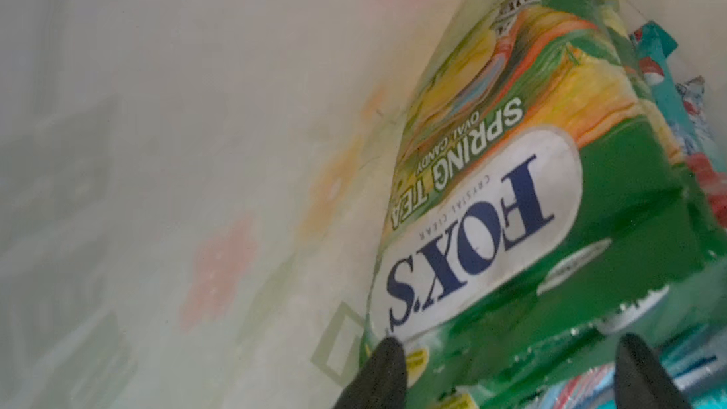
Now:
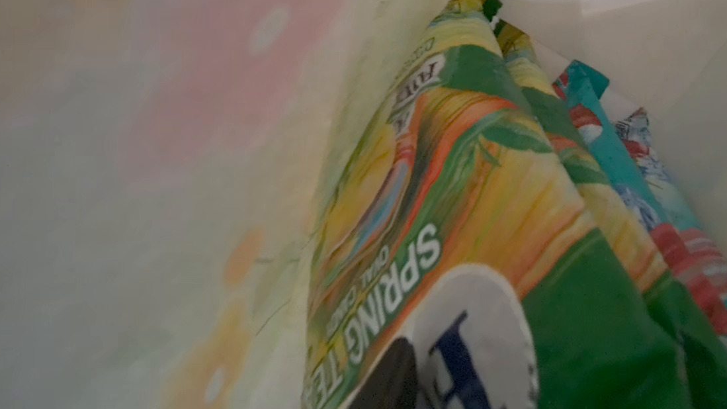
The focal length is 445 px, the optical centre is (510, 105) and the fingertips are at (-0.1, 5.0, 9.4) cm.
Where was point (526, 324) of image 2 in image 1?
[580, 165]
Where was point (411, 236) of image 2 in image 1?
[500, 105]
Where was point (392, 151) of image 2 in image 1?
[492, 48]
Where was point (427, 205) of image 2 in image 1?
[516, 85]
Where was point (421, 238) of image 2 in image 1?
[508, 107]
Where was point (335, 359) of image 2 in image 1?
[422, 186]
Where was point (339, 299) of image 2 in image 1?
[432, 146]
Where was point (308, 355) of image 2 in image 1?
[396, 187]
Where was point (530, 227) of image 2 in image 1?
[595, 106]
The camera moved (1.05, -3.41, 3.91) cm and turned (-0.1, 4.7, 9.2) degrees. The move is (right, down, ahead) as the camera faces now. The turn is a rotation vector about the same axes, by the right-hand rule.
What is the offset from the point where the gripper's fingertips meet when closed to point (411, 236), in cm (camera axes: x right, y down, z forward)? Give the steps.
Same point in image 1: (500, 105)
Lens distortion: small
Corrected for the turn = (500, 105) rotated by (0.1, -4.7, -9.2) degrees = (464, 109)
Parallax in y = 109 − 236 = -127 px
Pixels from centre = 109 − 105 = 4 px
Depth = (focal length × move down − pixels from centre × move ahead) / parallax = (445 × (-3.41) − 4 × 3.91) / (-127) = (-1517.45 − 15.64) / (-127) = -1533.09 / (-127) = 12.1 cm
Right of the camera ≈ -2.7 cm
Down from the camera ≈ 3.3 cm
From the fingertips = (right, down, depth) − fingertips = (-2.7, 3.3, 12.1) − (-0.1, 5.0, 9.4) = (-2.6, -1.7, 2.7) cm
Between the fingers? no
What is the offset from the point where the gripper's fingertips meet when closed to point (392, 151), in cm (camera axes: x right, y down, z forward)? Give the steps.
Same point in image 1: (492, 48)
Lens distortion: small
Corrected for the turn = (492, 48) rotated by (0.1, -4.7, -9.2) degrees = (446, 53)
Parallax in y = 53 − 151 = -98 px
Pixels from centre = 53 − 105 = -52 px
Depth = (focal length × move down − pixels from centre × move ahead) / parallax = (445 × (-3.41) − (-52) × 3.91) / (-98) = (-1517.45 − (-203.32)) / (-98) = -1314.13 / (-98) = 13.4 cm
Right of the camera = (x − centre x) × depth / focal length = (392 − 510) × 13.4 / 445 = -3.6 cm
Down from the camera = (y − centre y) × depth / focal length = (151 − 105) × 13.4 / 445 = 1.4 cm
From the fingertips = (right, down, depth) − fingertips = (-3.6, 1.4, 13.4) − (-0.1, 5.0, 9.4) = (-3.5, -3.6, 4.0) cm
Between the fingers? no
